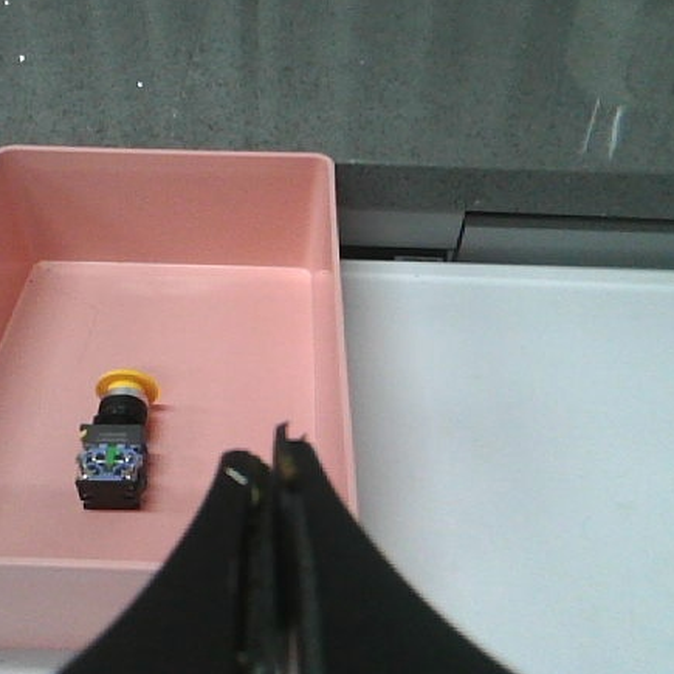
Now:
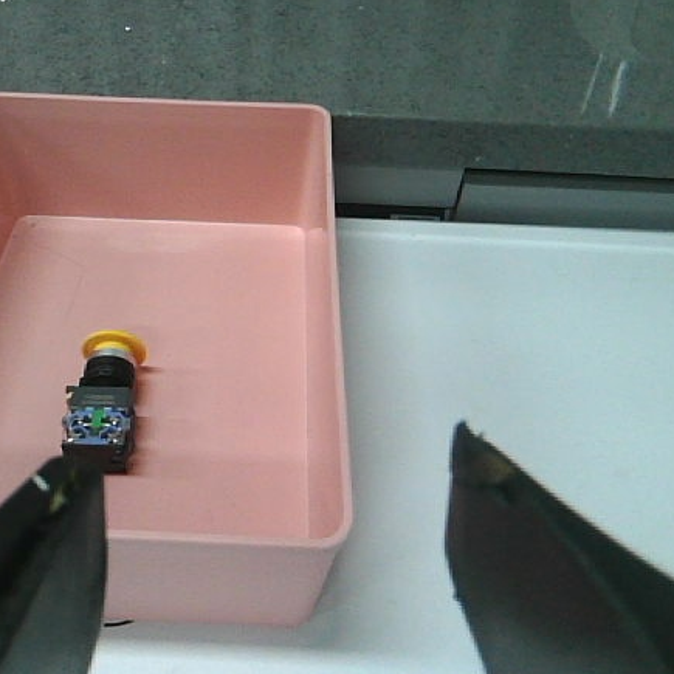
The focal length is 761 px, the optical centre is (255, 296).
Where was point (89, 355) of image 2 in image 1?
[102, 394]
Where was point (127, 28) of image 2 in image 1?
[140, 84]
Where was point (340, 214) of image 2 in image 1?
[345, 256]
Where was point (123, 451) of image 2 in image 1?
[136, 487]
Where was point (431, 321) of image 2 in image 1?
[436, 359]
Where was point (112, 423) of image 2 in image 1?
[125, 460]
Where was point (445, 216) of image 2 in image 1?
[447, 257]
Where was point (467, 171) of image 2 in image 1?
[467, 214]
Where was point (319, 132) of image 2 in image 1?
[324, 179]
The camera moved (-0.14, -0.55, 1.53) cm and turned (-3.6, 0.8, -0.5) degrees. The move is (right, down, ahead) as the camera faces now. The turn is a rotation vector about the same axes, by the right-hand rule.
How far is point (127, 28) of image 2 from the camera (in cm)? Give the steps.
Match in image 1: (140, 84)
Lens distortion: small
Without the rotation = (140, 84) rotated by (3.6, -0.8, 0.5) degrees = (129, 30)
Disparity in x = 129 - 127 = 2 px, too small to triangulate
Estimated depth ≈ 60.7 cm
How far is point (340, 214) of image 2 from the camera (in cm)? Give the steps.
Match in image 1: (345, 256)
Lens distortion: small
Without the rotation = (345, 256) rotated by (3.6, -0.8, 0.5) degrees = (335, 209)
Disparity in x = 335 - 340 = -5 px, too small to triangulate
Estimated depth ≈ 60.6 cm
